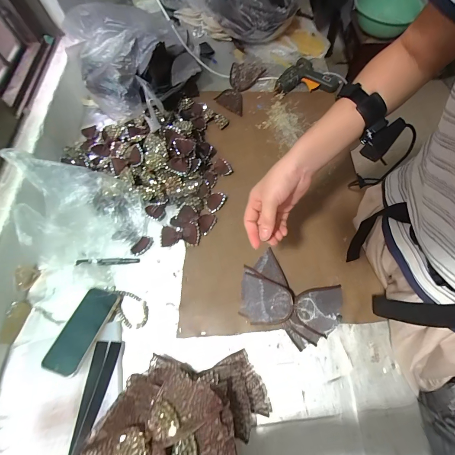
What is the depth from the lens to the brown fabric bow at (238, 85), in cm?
87.1
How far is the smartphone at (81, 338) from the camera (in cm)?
53.3
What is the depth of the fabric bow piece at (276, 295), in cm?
57.1
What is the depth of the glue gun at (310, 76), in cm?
88.6
